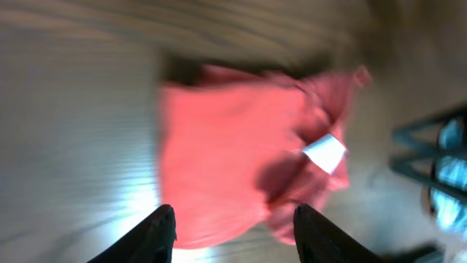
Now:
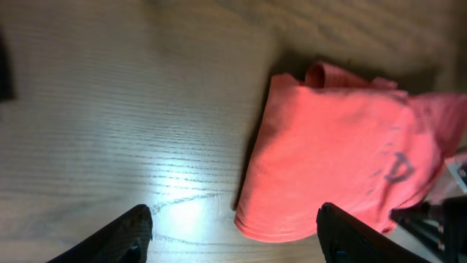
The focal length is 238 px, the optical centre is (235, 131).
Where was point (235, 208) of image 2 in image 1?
hidden
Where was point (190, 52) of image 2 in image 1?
[71, 74]
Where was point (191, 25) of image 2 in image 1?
[66, 50]
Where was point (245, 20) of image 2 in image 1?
[122, 38]
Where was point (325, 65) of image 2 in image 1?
[210, 67]
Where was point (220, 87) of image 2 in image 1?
[112, 103]
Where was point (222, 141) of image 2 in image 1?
[127, 155]
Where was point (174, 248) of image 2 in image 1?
out of view
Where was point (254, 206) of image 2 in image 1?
hidden
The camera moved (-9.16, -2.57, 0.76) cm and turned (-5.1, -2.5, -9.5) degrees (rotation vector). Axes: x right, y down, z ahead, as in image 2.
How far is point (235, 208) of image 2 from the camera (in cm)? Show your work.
In image 1: hidden, so can't triangulate
Depth ≈ 28.4 cm
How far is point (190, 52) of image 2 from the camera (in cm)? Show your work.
In image 1: (71, 74)
Lens distortion: small
With the camera's turn undone = (71, 74) rotated by (5.1, 2.5, 9.5) degrees = (94, 27)
Shift in x = 94 − 190 = -96 px
Pixels from centre = 94 − 235 = -141 px
Depth = (focal length × move right − pixels from centre × move ahead) ÷ shift = (238 × (-9.16) − (-141) × 0.76) ÷ (-96) = (-2180.08 − (-107.16)) ÷ (-96) = -2072.92 ÷ (-96) = 21.6 cm
